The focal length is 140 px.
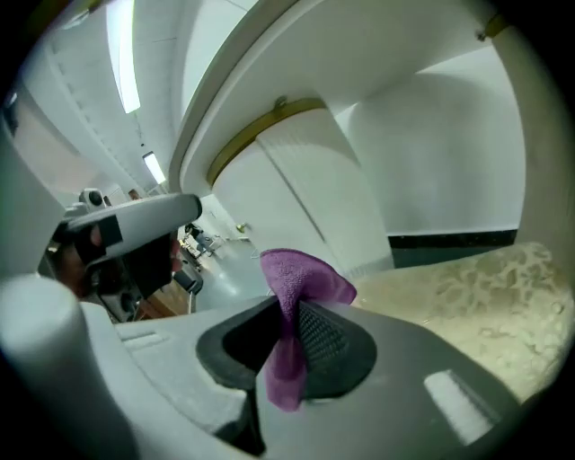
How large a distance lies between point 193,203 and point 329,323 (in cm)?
11.8

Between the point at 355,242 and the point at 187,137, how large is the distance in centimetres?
34.6

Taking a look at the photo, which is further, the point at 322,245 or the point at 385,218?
the point at 385,218

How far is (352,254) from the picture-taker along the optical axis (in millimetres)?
278

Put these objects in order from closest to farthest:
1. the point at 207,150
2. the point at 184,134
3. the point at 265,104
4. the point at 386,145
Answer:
the point at 184,134, the point at 265,104, the point at 207,150, the point at 386,145

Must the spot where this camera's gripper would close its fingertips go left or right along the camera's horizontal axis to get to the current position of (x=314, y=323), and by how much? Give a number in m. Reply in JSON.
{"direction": "right", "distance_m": 0.025}

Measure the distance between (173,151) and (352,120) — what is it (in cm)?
59.2

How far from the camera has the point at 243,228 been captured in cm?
28.4

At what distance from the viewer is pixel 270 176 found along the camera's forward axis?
0.212 metres

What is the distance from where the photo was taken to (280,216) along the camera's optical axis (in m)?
0.246

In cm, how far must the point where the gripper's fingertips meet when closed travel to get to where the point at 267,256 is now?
3.2

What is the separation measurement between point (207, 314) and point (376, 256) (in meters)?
0.372

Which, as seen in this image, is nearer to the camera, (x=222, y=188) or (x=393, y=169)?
(x=222, y=188)

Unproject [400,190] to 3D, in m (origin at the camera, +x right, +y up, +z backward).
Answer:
(0.478, 0.166, -0.469)

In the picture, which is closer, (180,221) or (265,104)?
(180,221)

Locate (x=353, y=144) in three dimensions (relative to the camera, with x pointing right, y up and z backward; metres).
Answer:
(0.275, 0.356, -0.482)

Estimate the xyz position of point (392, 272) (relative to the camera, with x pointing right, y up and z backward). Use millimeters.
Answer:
(164, -69, -178)

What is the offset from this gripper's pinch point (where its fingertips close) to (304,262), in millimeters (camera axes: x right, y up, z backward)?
(21, 24, -7)

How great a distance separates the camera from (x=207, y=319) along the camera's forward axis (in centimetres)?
6.3

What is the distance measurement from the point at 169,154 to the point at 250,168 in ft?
0.419

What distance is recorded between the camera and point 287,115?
18.3 centimetres

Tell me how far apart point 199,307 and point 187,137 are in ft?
6.388

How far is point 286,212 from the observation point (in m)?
0.239

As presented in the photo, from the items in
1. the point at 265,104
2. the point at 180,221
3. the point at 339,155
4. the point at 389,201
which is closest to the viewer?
the point at 180,221

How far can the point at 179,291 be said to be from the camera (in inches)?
52.77

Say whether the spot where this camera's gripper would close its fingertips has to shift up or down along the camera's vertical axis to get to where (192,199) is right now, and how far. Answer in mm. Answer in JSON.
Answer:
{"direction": "up", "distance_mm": 75}

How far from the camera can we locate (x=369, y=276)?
206mm
